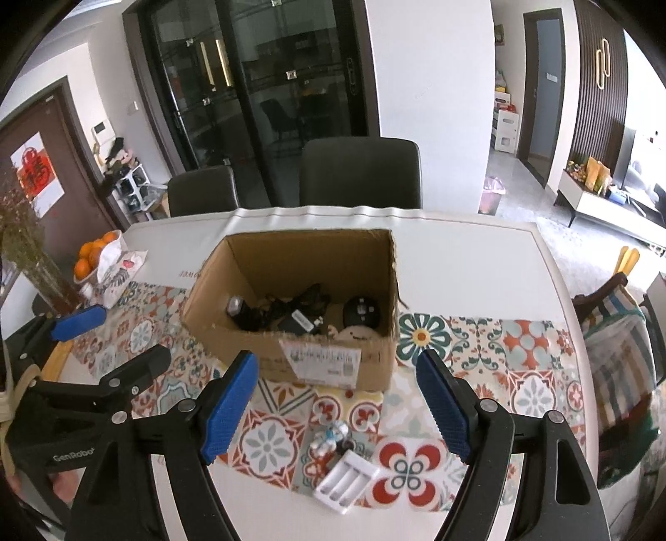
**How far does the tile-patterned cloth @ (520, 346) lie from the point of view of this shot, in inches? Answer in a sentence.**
The tile-patterned cloth @ (520, 346) lies at roughly 12.7 inches from the camera.

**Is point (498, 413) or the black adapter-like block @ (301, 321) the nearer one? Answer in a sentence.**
From the camera's viewpoint, the closer of point (498, 413) and the black adapter-like block @ (301, 321) is point (498, 413).

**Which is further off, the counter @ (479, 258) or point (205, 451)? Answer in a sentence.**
For the counter @ (479, 258) versus point (205, 451), the deeper object is the counter @ (479, 258).

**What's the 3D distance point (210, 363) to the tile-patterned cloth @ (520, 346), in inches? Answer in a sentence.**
distance from point (210, 363) to the tile-patterned cloth @ (520, 346) is roughly 20.0 inches

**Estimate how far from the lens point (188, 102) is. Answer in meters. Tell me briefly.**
The camera sees point (188, 102) at a depth of 1.249 meters.

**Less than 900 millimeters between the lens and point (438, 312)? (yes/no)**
Yes.

